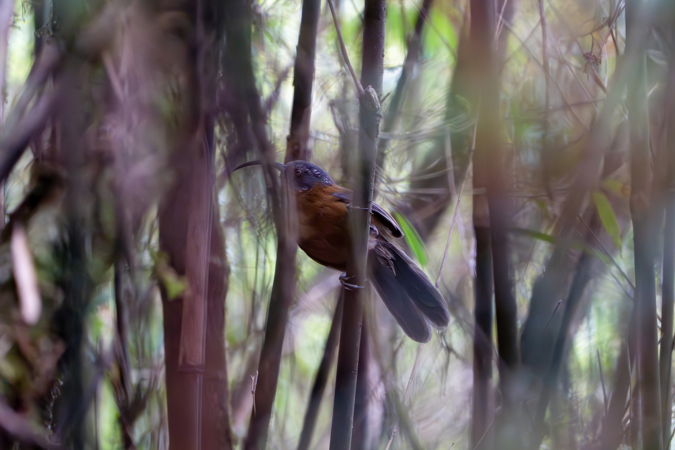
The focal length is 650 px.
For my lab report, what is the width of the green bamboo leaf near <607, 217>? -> 0.014 m
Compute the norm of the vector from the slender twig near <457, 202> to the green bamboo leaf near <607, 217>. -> 0.139 m
